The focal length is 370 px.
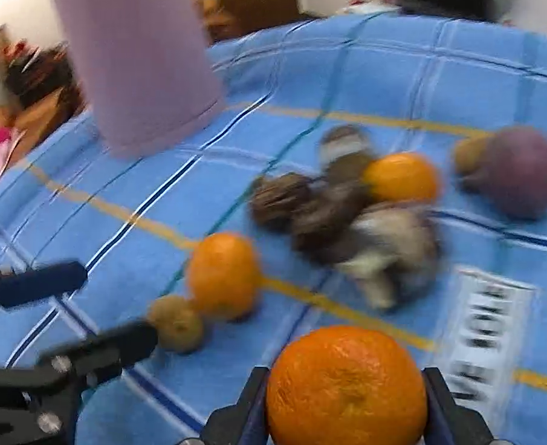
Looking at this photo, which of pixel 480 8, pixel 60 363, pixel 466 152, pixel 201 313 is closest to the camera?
pixel 60 363

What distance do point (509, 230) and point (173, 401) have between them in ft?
0.621

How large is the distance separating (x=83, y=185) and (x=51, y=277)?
0.620ft

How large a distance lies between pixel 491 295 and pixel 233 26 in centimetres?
338.9

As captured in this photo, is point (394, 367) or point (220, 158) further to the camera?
point (220, 158)

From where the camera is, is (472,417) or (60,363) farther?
(60,363)

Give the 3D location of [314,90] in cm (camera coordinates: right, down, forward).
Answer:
(3.3, -11.9, 32.0)

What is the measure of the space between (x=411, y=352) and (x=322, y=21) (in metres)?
0.342

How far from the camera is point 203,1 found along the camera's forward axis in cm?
320.1

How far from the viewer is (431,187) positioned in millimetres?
180

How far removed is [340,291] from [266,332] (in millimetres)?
39

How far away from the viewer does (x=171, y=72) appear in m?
0.312

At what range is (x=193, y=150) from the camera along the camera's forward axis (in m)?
0.315

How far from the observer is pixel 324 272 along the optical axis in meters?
0.181

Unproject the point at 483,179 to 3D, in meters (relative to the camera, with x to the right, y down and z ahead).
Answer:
(0.109, -0.026, 0.174)

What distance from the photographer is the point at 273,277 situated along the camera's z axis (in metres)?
0.187

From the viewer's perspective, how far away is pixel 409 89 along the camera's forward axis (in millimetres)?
263

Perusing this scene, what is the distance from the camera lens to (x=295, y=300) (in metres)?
0.173

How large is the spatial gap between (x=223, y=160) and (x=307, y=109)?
0.088 metres

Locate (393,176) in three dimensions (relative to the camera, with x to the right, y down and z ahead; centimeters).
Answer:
(5.9, -2.4, 18.0)

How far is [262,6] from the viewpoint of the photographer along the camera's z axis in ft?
12.359

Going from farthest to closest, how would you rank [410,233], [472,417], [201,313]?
[201,313], [410,233], [472,417]

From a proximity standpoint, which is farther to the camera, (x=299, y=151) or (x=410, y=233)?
(x=299, y=151)
